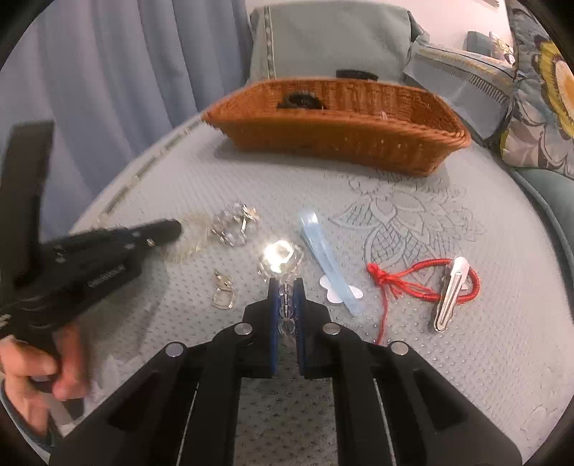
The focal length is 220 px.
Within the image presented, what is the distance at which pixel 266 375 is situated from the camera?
66 millimetres

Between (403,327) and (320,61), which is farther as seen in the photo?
(320,61)

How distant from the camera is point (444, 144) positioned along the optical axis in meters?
0.13

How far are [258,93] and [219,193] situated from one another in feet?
0.67

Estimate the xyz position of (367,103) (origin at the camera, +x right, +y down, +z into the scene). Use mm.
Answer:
(123, -195, 274)

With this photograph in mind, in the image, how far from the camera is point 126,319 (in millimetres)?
127

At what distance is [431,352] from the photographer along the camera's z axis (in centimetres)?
9.1

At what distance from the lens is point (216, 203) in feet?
0.65

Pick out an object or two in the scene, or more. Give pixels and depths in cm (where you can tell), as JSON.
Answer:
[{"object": "red cord bracelet", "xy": [412, 279]}, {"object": "gold clasp", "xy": [222, 295], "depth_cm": 13.5}, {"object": "silver clip", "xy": [450, 292], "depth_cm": 10.3}, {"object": "wicker basket", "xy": [337, 138], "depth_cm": 18.7}, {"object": "dark hair tie", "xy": [301, 100]}, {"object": "blue curtain", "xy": [107, 71]}]

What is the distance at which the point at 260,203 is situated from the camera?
7.48 inches

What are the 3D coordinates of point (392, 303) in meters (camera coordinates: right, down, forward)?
(0.063, 0.042, 0.116)

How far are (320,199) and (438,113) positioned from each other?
19.8cm

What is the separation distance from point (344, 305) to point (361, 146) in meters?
0.14

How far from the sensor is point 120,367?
101 millimetres

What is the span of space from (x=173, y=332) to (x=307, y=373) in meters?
0.10

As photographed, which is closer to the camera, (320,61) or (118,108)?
(118,108)

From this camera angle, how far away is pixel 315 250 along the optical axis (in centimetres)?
14.9

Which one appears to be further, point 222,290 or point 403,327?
point 222,290
